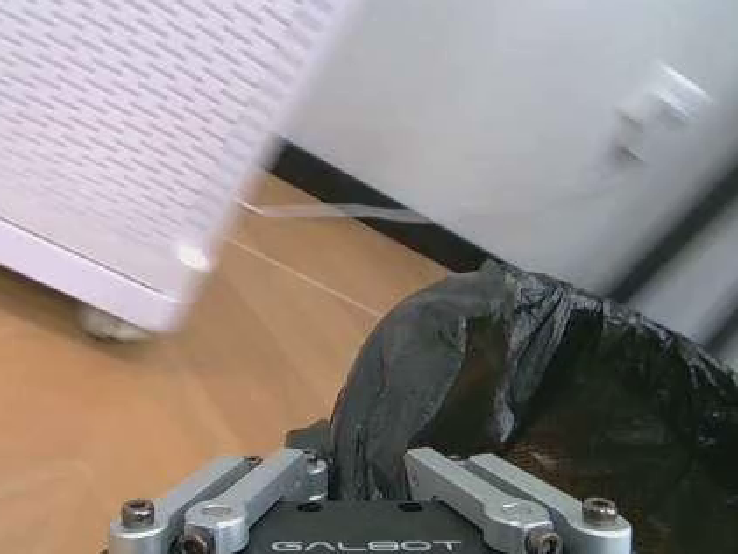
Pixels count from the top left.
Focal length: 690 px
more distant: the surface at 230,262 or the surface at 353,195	surface at 353,195
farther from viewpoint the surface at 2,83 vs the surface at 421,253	surface at 421,253
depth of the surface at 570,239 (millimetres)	1171
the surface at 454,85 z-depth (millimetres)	1022
